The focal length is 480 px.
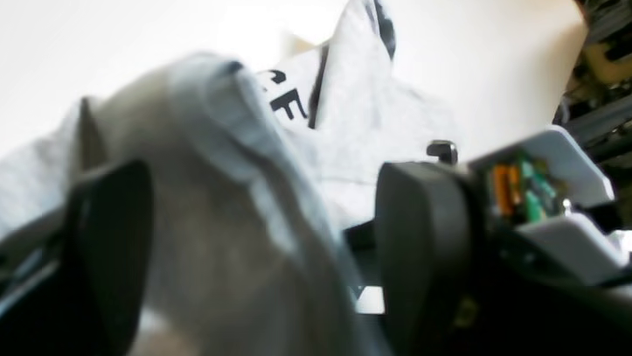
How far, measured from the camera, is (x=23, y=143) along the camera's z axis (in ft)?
0.53

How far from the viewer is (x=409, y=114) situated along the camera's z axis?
0.34 m

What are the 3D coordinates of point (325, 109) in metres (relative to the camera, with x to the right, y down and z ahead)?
(0.004, -0.037, 0.265)

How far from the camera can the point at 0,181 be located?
15.0 cm

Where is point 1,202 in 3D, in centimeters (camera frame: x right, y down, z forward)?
(-10.4, 0.8, 14.8)

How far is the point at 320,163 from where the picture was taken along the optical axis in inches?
9.99

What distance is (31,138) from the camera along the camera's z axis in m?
0.17

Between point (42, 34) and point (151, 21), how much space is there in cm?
5.4

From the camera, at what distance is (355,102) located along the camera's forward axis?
0.939 feet

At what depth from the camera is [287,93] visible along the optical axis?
0.26m

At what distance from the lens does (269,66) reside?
27.2cm

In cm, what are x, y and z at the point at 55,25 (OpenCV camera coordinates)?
(-11.0, -6.4, 19.6)

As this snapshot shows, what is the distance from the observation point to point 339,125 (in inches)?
10.60
